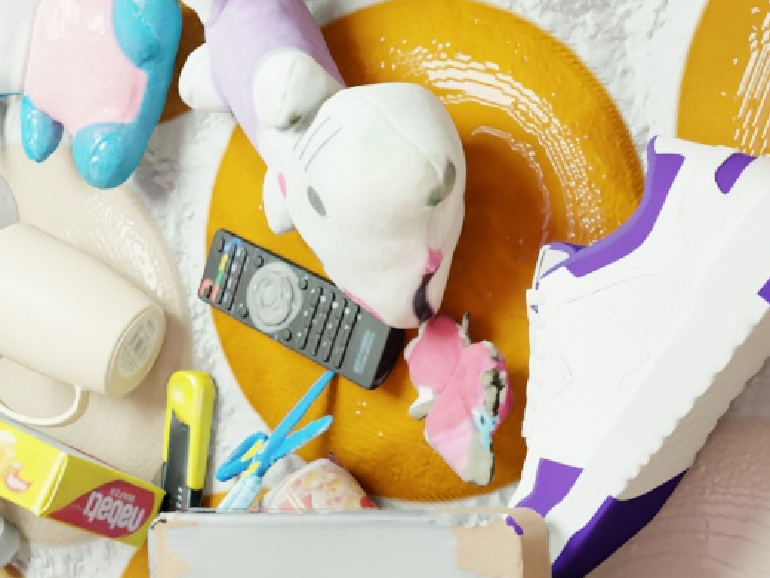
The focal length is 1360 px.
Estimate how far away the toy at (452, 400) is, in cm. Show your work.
Opposite edges: (454, 319), (464, 480)
Physical size across the line of sight ~ 8.3 cm
Apparent size = sqrt((464 - 454)**2 + (480 - 319)**2) = 161 px
Distance from the camera = focal length * physical size / apparent size = 1360 * 8.3 / 161 = 70.1 cm
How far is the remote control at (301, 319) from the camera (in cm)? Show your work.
Opposite edges: (207, 259), (396, 362)
Physical size across the line of sight ~ 12.2 cm
Apparent size = sqrt((396 - 207)**2 + (362 - 259)**2) = 215 px
Distance from the camera = focal length * physical size / apparent size = 1360 * 12.2 / 215 = 77.2 cm
